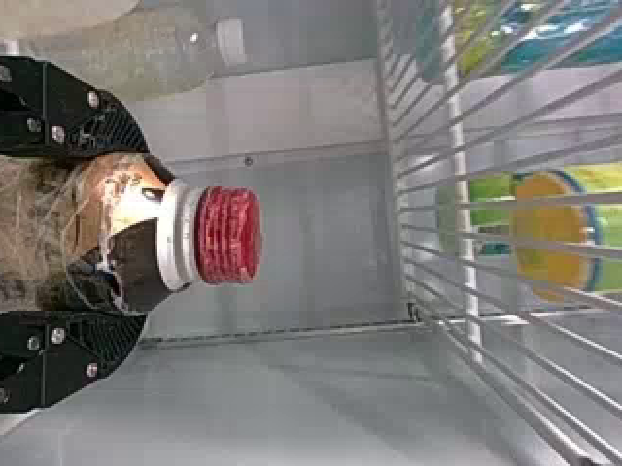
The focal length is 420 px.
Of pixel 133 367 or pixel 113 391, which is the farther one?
pixel 133 367

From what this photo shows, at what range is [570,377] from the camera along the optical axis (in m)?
0.17

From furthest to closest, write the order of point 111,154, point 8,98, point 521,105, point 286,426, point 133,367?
point 521,105 > point 133,367 > point 286,426 > point 111,154 > point 8,98

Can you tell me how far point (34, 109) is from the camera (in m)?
0.12

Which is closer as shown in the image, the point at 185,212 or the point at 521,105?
the point at 185,212

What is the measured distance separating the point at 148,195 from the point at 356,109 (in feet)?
1.07

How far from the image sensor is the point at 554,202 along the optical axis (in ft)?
0.53

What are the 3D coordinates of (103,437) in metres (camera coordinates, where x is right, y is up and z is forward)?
(-0.121, -0.120, 0.237)

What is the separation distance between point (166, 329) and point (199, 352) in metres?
0.08

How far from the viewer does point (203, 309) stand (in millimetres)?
454

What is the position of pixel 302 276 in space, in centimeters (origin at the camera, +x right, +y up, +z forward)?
(-1.0, -4.7, 45.5)

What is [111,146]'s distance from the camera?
0.515 ft

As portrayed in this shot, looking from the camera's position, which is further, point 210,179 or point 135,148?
point 210,179

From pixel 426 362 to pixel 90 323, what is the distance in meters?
0.25

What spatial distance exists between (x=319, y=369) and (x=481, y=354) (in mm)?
121

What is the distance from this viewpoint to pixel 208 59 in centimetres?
29.0

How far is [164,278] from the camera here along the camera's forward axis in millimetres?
157

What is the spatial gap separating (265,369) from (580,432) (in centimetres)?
22.1

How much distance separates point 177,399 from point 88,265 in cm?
17.7

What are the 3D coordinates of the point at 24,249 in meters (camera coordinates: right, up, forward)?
(-0.105, -0.006, 0.147)

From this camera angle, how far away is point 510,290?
44.9cm

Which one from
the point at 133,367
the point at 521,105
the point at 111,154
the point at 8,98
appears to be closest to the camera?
the point at 8,98

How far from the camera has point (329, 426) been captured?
0.23 meters
